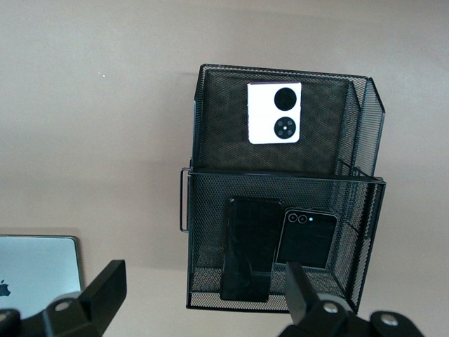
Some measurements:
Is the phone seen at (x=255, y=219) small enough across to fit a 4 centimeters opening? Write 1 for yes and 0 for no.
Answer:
0
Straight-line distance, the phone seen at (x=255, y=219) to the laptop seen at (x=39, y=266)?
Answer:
The 3D distance between the phone seen at (x=255, y=219) and the laptop seen at (x=39, y=266) comes to 17.7 inches.
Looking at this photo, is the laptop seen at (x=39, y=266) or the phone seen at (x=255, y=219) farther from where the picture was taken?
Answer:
When the laptop seen at (x=39, y=266) and the phone seen at (x=255, y=219) are compared by camera distance, the farther is the laptop.
